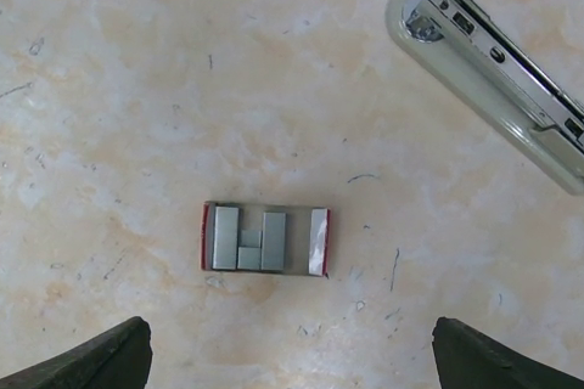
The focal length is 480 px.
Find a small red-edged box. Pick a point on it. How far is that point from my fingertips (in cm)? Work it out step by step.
Where the fingertips would meet: pixel (295, 327), depth ≈ 14.9 cm
Small red-edged box: pixel (247, 237), depth ≈ 26.4 cm
Forward = object depth - fingertip depth = 26.4 - 14.9 = 11.5 cm
Right of the fingertips ≈ -2.9 cm
Down from the fingertips ≈ -3.4 cm
Straight-line distance = √(forward² + right² + down²) = √(11.5² + (-2.9)² + (-3.4)²) = 12.3 cm
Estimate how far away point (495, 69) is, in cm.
24.3
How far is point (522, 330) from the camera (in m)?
0.282
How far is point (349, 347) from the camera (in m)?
0.276
